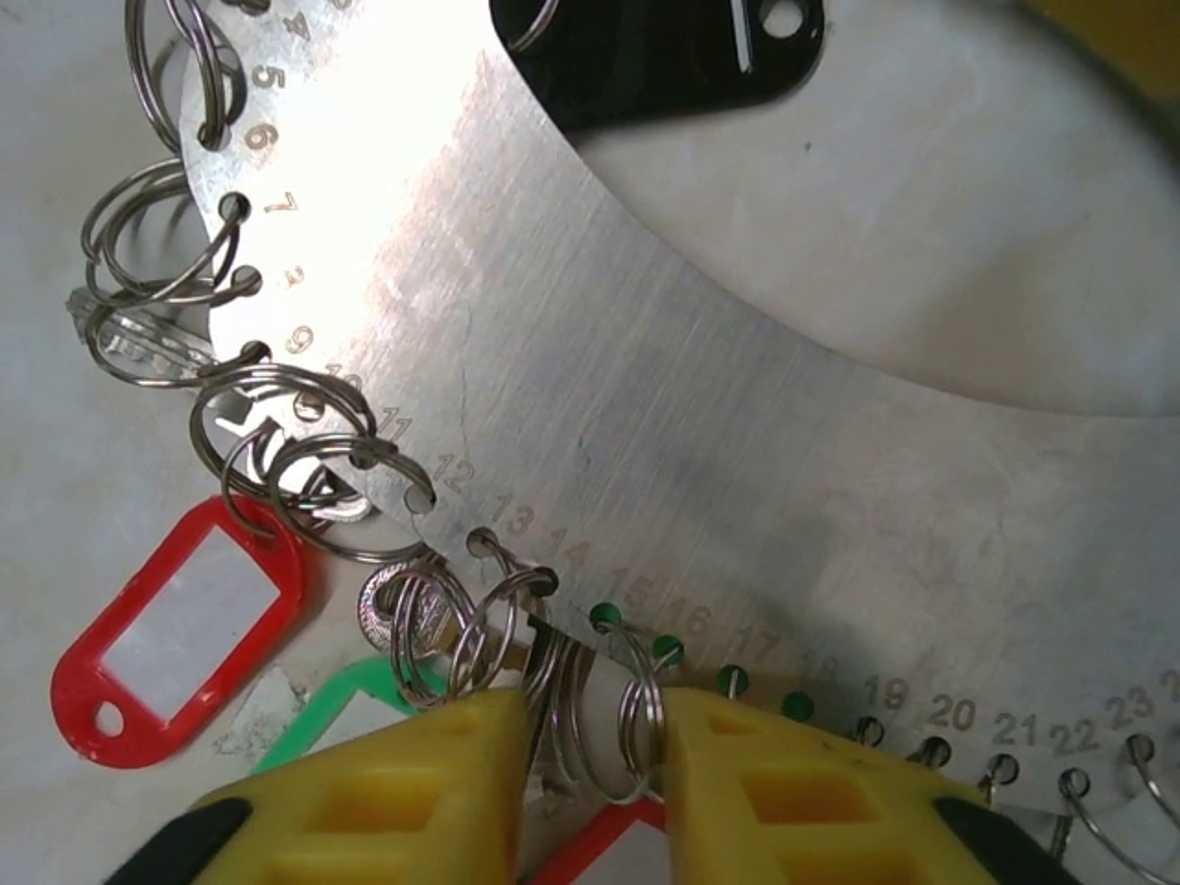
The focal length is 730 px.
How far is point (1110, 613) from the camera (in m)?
0.104
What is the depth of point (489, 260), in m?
0.103
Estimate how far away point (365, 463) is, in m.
0.100
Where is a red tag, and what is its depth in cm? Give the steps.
Pixel: (124, 664)
Edges: (125, 589), (238, 686)
Size in pixels = sqrt((238 - 125)^2 + (686 - 589)^2) = 149 px
Real size ≈ 2.2 cm
Distance from the camera = focal length * real size / size in pixels = 730 * 2.2 / 149 = 10.8 cm
